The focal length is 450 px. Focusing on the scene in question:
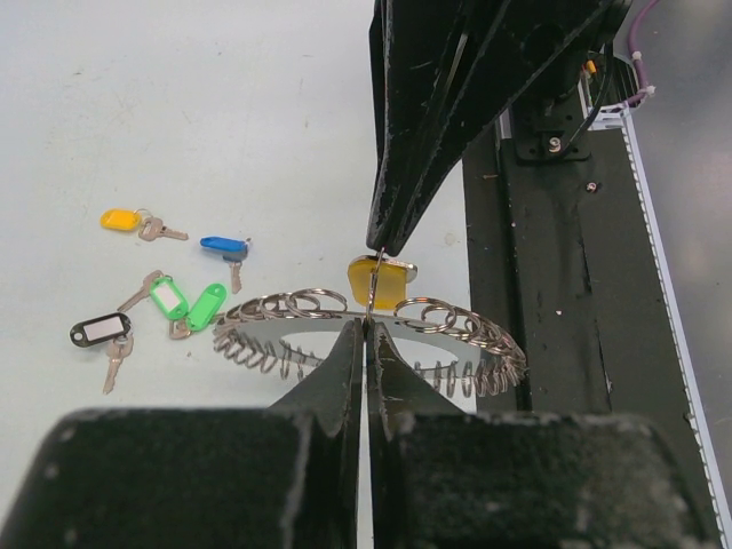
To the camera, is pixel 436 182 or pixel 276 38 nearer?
pixel 436 182

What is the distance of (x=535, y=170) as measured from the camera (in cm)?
43.4

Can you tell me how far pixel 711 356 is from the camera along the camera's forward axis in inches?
13.93

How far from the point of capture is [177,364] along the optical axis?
0.39 m

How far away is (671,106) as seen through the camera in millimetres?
450

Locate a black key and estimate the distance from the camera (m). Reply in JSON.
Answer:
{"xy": [101, 329], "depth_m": 0.393}

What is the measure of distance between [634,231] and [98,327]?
0.48 metres

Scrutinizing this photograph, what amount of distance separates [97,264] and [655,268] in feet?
1.71

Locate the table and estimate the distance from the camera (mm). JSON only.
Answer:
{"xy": [561, 229], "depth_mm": 408}

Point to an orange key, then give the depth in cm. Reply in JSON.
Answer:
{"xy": [120, 219], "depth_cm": 45.2}

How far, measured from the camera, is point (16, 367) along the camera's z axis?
406mm

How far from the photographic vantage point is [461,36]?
0.10 meters

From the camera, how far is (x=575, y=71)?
41.9 cm

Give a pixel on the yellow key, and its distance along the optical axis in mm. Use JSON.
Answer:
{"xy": [382, 281], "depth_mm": 172}

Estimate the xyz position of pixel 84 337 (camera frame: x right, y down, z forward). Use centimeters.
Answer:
(-24.7, 5.2, 38.2)

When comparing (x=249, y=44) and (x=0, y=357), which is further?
(x=249, y=44)

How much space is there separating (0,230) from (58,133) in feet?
0.43

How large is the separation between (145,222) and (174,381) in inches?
6.70

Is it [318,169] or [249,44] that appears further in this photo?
[249,44]

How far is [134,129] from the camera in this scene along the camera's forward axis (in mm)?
506

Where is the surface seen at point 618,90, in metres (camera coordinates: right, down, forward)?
(0.259, -0.195, 0.462)

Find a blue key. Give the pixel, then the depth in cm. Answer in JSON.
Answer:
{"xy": [223, 245], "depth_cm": 42.0}
